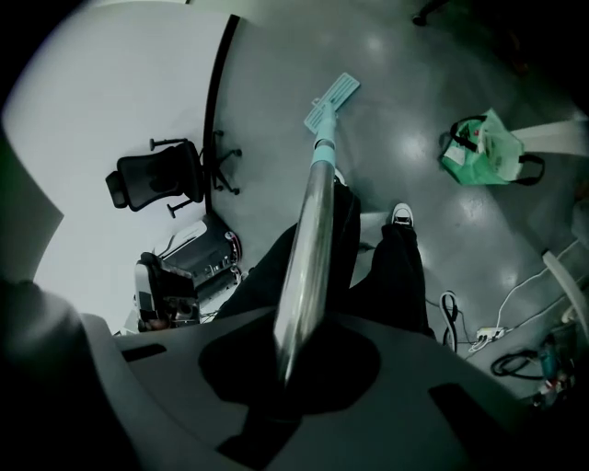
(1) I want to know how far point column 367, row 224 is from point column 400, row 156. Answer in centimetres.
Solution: 38.9cm or so.
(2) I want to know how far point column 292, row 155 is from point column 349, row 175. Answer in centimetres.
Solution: 39.5cm or so.
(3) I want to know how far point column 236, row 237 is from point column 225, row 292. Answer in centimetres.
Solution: 135.8cm or so.
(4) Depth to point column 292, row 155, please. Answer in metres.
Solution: Looks like 0.832m.
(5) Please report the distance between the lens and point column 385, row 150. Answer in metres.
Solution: I'd estimate 0.524m.
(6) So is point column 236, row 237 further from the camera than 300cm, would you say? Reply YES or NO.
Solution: NO
